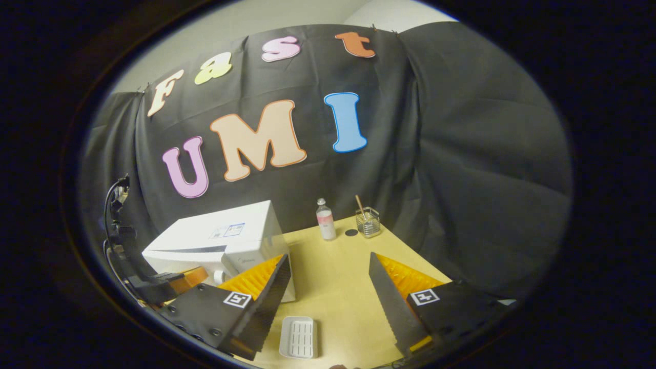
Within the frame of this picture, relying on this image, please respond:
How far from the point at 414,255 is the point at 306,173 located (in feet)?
1.81

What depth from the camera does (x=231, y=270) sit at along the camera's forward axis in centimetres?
24.8

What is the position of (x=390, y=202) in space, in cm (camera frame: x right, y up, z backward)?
(33.5, -8.1, -82.2)

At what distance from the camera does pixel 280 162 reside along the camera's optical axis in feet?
2.13

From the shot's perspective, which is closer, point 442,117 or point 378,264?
point 378,264

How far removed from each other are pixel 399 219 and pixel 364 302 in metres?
0.65

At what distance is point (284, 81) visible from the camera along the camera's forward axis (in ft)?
1.77

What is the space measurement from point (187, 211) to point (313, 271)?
72.2 cm

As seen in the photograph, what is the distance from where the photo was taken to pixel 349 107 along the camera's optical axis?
627 millimetres

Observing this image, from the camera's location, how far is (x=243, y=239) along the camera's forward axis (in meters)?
0.29

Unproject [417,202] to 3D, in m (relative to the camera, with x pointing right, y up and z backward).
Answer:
(0.509, -0.087, -0.830)

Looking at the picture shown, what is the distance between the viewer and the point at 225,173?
0.61m

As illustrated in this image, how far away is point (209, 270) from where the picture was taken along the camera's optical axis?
230 mm

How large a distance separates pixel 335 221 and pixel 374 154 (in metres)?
0.40

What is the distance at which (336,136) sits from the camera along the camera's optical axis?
0.66 metres

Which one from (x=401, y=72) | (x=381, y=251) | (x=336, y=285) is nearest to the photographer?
(x=336, y=285)

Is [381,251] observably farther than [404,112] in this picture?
No
